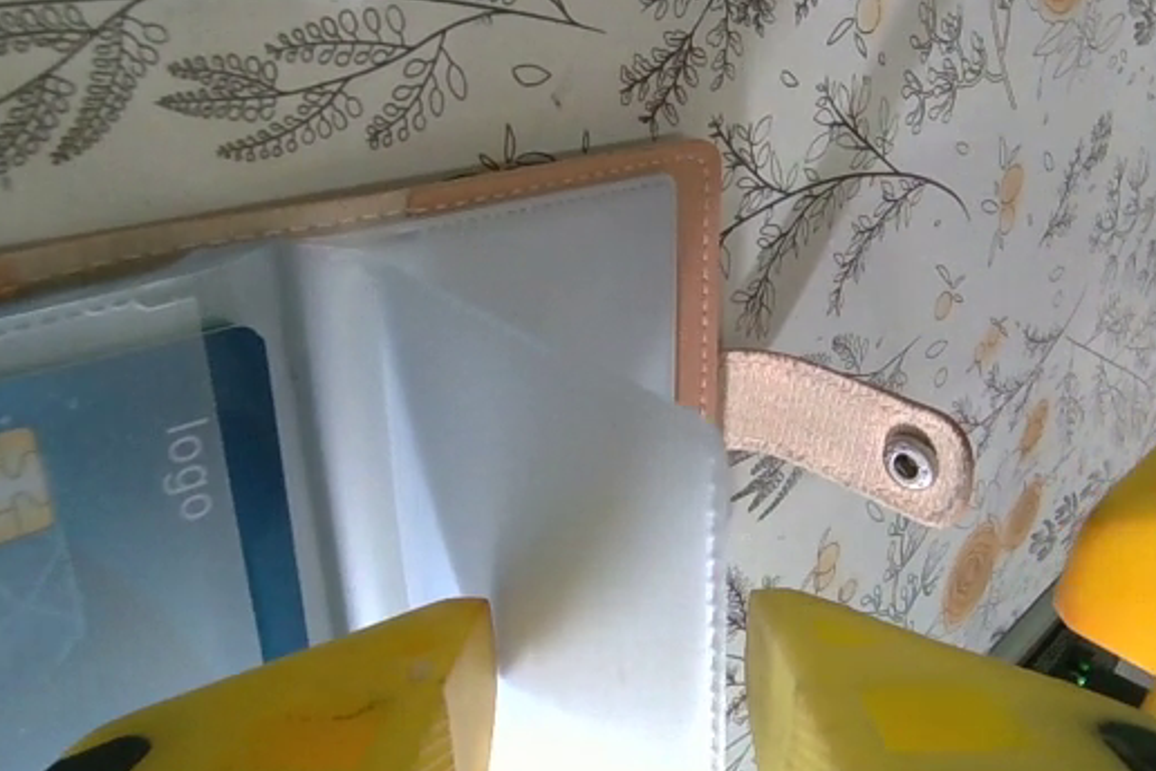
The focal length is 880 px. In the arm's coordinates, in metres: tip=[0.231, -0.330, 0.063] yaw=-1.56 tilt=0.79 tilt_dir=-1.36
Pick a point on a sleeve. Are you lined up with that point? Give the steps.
Sleeve: at (599, 518)
Going straight down, the gripper lands at: (622, 636)
Gap right in the image: about -0.004 m
Gap up in the image: about 0.017 m
Image right, in the arm's axes = (cos(yaw), sin(yaw)) = (cos(-1.56), sin(-1.56)) = (0.011, -1.000)
Image up, in the arm's axes = (-sin(yaw), cos(yaw)) = (1.000, 0.011)
Move = gap right * image right + gap up * image up = -0.004 * (0.011, -1.000) + 0.017 * (1.000, 0.011) = (0.017, 0.004) m
New position = tip + move = (0.231, -0.330) + (0.017, 0.004) = (0.248, -0.326) m
Distance to move = sqrt(0.017^2 + 0.004^2) = 0.017 m
Lined up (within 0.02 m)? 0.017 < 0.02, so yes
